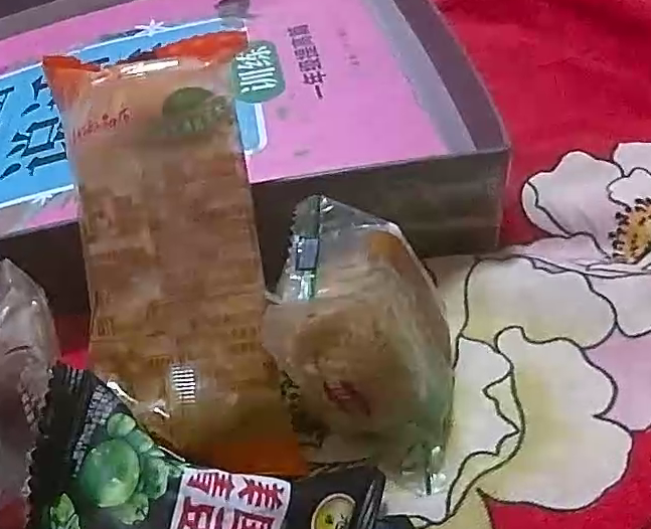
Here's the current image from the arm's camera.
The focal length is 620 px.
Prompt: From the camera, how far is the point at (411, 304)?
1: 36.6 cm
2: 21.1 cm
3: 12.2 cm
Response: 3: 12.2 cm

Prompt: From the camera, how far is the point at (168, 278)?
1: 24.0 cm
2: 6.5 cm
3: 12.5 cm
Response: 3: 12.5 cm

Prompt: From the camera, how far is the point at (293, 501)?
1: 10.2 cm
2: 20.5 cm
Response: 1: 10.2 cm

